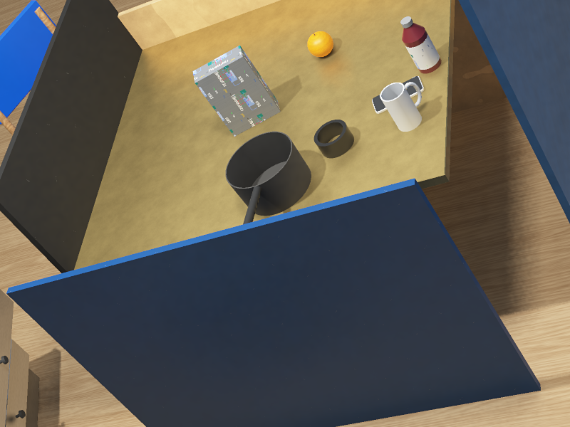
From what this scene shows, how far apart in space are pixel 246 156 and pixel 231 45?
2.273 feet

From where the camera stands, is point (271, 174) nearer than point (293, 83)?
Yes

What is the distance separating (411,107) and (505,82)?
0.419 metres

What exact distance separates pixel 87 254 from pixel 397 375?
3.127 ft

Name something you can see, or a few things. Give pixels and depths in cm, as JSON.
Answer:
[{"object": "pot", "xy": [263, 166], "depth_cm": 313.3}, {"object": "mug", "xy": [402, 105], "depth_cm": 290.8}]

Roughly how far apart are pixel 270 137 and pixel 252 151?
65mm

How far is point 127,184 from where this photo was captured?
135.08 inches

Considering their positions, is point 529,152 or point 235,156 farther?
point 529,152

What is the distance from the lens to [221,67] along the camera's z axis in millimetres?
3175

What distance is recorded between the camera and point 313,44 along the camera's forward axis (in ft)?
10.929

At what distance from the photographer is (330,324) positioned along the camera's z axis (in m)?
2.954

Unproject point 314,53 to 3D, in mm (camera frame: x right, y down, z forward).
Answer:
(86, -467, 3346)

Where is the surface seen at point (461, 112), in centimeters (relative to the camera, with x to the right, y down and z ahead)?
(61.0, -35.1, 396.0)

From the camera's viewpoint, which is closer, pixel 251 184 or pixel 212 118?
pixel 251 184

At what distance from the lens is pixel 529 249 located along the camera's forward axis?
340.6cm

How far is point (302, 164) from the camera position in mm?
2999

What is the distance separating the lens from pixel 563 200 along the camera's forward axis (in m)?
2.797

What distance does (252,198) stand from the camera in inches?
113.74
